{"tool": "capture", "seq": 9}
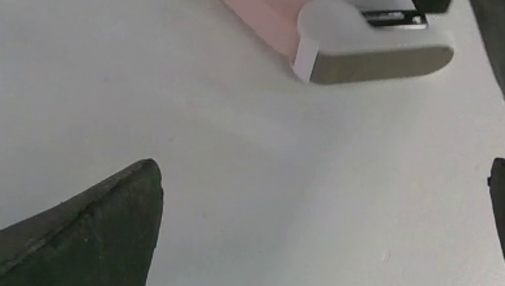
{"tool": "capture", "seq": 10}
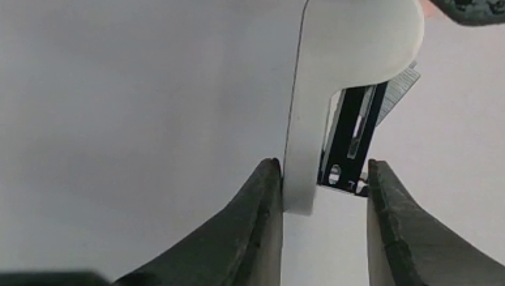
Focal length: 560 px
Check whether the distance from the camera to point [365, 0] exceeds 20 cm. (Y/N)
N

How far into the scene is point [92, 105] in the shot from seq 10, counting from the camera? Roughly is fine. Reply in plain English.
Maybe 25 cm.

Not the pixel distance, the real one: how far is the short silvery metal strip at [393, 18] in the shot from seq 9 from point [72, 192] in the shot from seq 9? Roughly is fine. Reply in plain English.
Just about 14 cm.

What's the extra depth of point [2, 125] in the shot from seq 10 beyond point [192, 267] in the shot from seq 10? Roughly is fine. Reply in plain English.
By about 19 cm.

